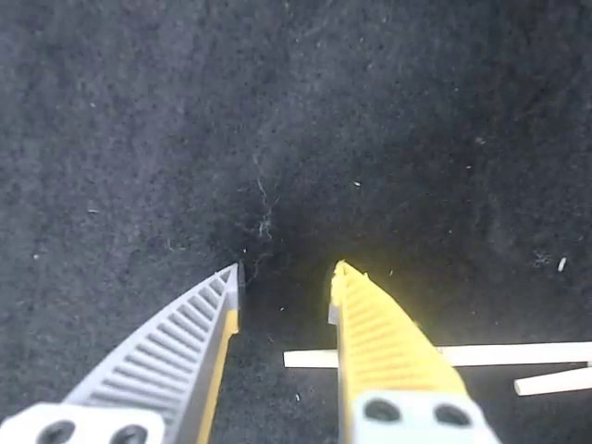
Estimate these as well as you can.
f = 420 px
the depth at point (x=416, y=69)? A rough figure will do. Roughly 9 centimetres.
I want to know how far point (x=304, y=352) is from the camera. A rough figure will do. Roughly 11 centimetres.
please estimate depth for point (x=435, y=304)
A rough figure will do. Roughly 11 centimetres.
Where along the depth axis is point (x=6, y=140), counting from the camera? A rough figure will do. Roughly 9 centimetres.
